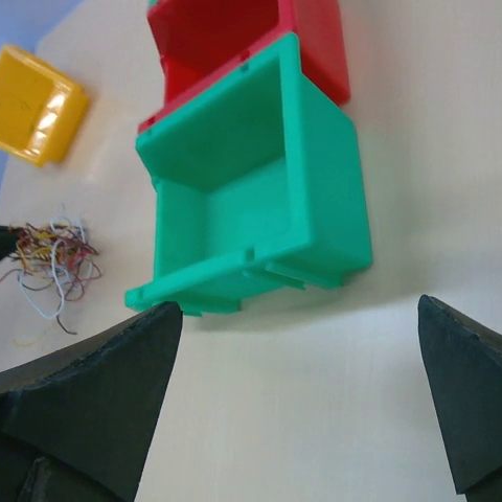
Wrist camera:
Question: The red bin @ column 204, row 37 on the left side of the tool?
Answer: yep

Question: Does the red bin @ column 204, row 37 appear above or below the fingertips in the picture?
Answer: above

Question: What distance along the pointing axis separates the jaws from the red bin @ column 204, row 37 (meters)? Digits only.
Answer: 0.287

